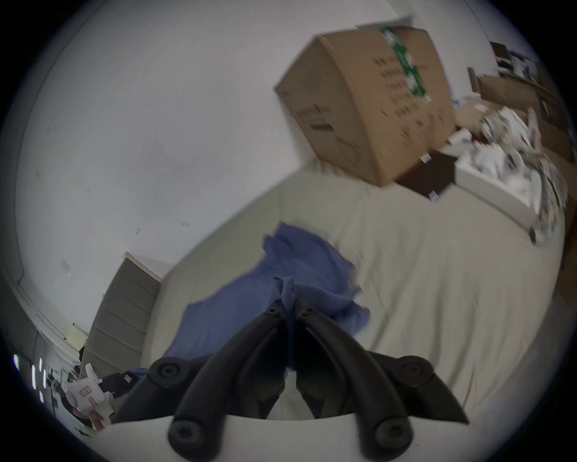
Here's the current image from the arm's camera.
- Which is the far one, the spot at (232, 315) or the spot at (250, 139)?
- the spot at (250, 139)
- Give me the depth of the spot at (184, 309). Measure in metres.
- approx. 0.623 metres
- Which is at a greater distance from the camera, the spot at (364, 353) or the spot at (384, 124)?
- the spot at (384, 124)
